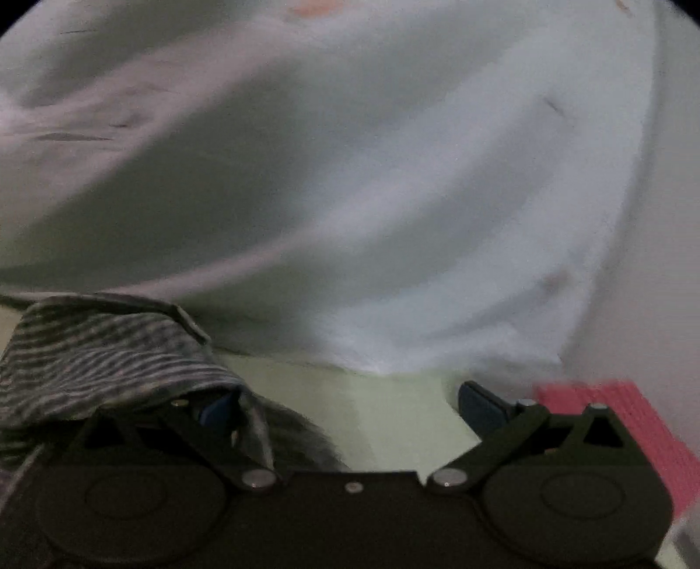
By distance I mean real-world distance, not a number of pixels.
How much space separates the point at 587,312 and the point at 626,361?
12.2 cm

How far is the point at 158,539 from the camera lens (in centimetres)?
3.4

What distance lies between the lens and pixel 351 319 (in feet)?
1.363

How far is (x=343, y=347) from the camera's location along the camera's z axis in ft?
1.380

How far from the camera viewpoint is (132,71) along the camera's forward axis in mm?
198

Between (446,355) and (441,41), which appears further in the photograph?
(446,355)

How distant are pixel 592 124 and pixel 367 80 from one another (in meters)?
0.339

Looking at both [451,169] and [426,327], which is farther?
[426,327]

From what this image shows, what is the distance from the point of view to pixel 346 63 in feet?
0.798

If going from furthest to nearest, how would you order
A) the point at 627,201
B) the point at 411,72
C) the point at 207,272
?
the point at 627,201, the point at 207,272, the point at 411,72

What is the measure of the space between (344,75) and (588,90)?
14.19 inches

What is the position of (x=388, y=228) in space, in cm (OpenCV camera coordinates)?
(3.3, -8.3, 34.9)

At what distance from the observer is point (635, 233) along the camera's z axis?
404 mm

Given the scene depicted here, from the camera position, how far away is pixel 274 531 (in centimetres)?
4.2

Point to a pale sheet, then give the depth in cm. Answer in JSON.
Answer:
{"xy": [350, 175], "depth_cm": 30.9}

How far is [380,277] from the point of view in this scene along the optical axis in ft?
1.273

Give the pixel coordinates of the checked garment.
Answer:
[110, 350]

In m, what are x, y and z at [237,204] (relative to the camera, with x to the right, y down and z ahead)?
(-0.116, -0.097, 0.294)

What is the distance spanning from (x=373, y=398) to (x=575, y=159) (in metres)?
0.424
